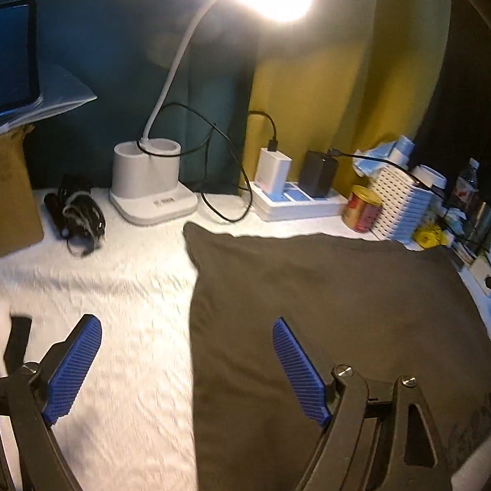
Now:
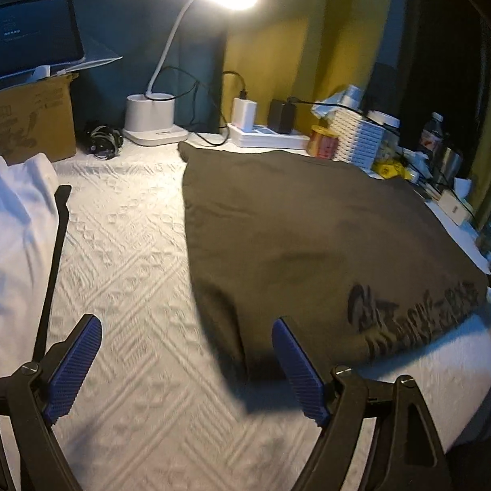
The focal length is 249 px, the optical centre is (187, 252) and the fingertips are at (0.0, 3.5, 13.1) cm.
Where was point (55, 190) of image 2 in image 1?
[6, 343]
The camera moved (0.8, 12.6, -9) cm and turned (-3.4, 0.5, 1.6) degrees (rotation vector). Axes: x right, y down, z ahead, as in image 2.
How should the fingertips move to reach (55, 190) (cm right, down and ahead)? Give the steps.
Match in image 1: (6, 343)
Lens distortion: too large to triangulate
Estimated depth ≈ 22.5 cm
Right of the camera ≈ -13.6 cm
Down from the camera ≈ -6.4 cm
Offset = (right, down, depth) - fingertips = (-13.6, -6.4, 22.5) - (0.0, 3.5, 13.1) = (-13.6, -9.9, 9.4) cm
If I closed now, would that point be between the fingertips? no
